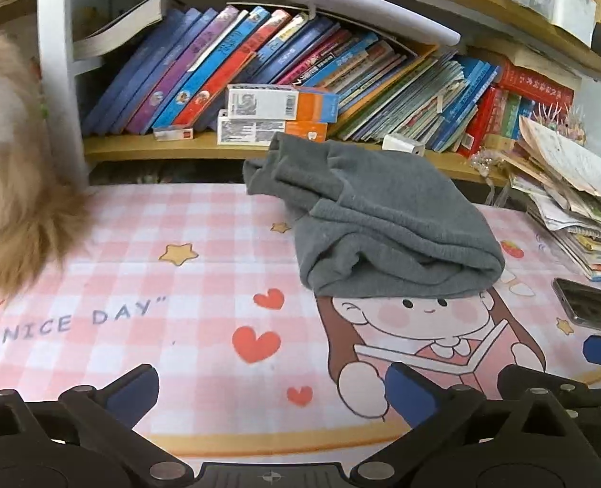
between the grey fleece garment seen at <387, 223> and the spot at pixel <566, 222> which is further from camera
the spot at pixel <566, 222>
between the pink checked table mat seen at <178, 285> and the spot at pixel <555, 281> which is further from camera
the spot at pixel <555, 281>
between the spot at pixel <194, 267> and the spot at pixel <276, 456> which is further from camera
the spot at pixel <194, 267>
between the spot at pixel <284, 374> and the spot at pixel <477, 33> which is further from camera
the spot at pixel <477, 33>
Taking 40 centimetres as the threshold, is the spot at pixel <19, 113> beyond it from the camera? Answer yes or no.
no
